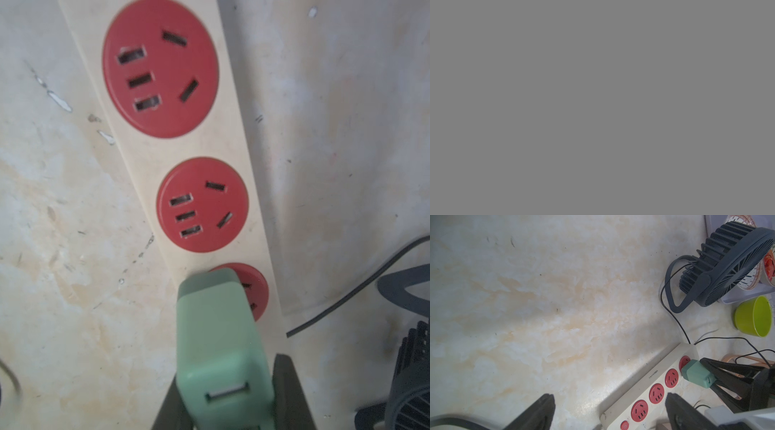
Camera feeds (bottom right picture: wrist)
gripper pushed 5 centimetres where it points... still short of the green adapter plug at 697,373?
yes
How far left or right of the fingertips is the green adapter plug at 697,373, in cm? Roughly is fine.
right 17 centimetres
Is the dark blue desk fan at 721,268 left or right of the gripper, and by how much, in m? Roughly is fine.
right 0.18 metres
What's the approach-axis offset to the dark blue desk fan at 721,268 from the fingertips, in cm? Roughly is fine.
14 centimetres
